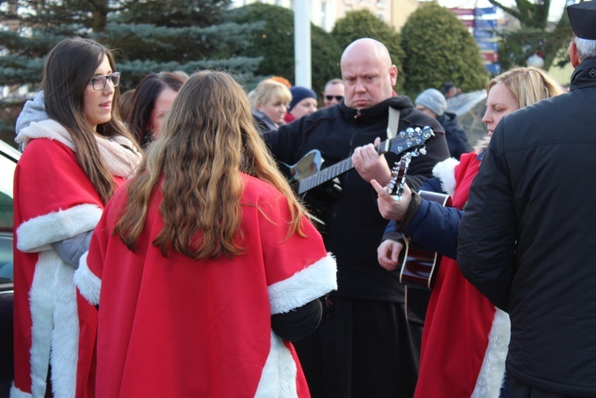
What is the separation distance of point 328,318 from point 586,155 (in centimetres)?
215

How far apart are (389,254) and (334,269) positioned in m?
0.89

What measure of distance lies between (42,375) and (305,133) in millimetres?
2018

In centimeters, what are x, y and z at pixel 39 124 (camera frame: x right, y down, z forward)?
(-108, -31, 325)

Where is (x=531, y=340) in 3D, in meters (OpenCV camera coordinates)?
(0.70, 0.43, 2.35)

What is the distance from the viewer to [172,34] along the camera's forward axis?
34.2 ft

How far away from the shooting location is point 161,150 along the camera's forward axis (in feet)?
8.39

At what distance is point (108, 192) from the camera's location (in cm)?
332

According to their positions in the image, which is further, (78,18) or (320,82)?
(320,82)

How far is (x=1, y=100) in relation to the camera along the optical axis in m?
10.8

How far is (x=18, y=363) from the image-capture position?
3.18 metres

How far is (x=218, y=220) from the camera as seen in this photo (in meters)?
2.41

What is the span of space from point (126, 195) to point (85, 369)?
0.87 metres

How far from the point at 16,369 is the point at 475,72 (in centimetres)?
1976

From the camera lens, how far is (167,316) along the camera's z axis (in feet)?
8.14

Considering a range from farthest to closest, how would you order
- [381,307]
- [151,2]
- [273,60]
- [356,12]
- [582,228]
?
[356,12]
[273,60]
[151,2]
[381,307]
[582,228]

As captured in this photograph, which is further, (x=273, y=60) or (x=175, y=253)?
(x=273, y=60)

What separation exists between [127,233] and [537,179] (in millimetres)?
1277

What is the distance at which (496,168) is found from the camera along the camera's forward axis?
2408mm

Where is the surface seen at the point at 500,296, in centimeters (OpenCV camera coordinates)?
(66, 32, 254)

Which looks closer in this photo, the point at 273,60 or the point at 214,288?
the point at 214,288

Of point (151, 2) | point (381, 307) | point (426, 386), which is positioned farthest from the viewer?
point (151, 2)

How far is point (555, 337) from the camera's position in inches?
89.8
